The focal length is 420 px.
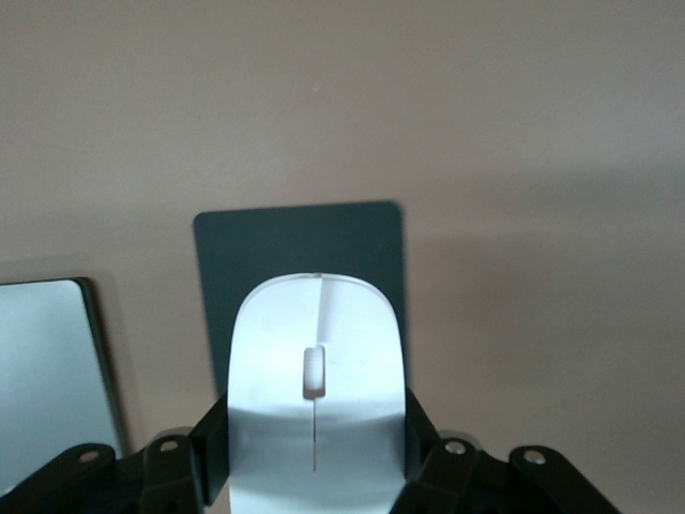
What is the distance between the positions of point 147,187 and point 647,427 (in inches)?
16.97

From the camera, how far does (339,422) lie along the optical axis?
0.415 feet

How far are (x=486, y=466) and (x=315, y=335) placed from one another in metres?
0.059

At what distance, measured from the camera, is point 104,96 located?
0.317 m

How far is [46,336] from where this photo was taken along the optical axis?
34.9 cm

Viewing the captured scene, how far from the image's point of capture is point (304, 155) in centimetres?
30.8

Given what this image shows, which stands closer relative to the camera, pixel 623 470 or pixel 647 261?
pixel 647 261

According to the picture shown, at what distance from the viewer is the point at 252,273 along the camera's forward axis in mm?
329

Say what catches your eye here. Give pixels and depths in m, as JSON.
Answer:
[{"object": "mouse", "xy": [315, 412], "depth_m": 0.126}, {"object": "laptop", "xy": [47, 374], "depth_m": 0.356}]

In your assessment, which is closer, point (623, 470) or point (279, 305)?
point (279, 305)

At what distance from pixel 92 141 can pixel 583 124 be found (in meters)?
0.366

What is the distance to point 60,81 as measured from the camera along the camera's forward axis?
0.319 meters

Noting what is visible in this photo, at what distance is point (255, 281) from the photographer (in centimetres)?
33.0

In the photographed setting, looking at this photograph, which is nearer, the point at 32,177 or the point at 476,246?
the point at 476,246

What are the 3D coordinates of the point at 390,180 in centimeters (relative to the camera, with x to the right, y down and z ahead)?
(3.2, -5.9, 30.4)

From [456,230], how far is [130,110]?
10.42 inches

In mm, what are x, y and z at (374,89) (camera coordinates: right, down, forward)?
(20, -122, 294)

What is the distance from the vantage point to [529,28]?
0.904 ft
